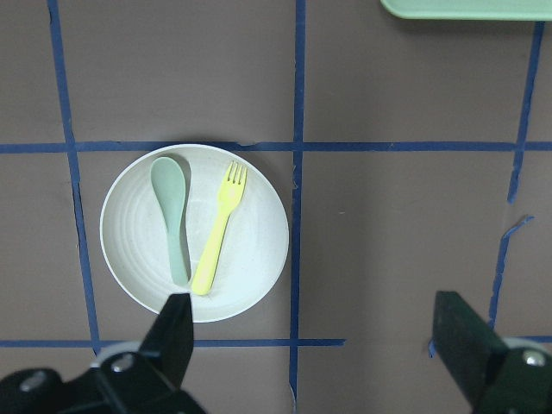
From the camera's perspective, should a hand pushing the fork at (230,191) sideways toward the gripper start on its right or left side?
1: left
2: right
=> 1
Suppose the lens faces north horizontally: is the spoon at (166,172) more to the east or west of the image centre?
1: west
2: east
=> 1
